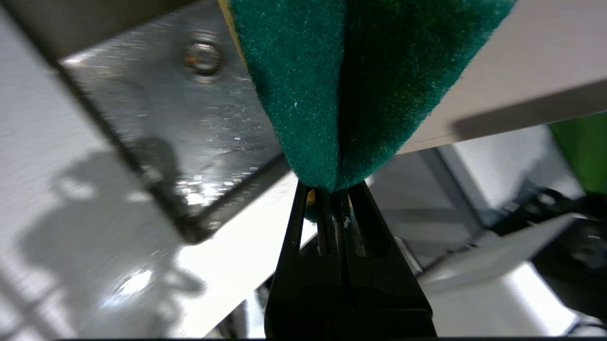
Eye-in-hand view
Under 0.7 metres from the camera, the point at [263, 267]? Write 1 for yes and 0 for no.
1
